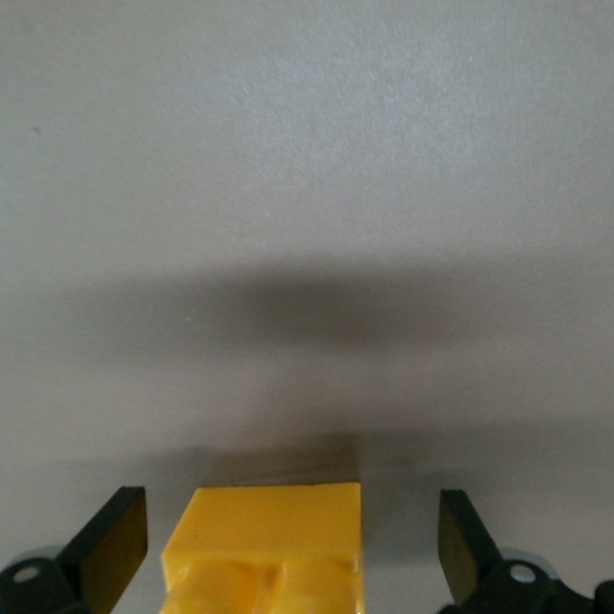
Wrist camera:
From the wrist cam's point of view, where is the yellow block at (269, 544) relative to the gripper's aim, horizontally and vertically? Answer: 0.3 inches left and 0.4 inches down
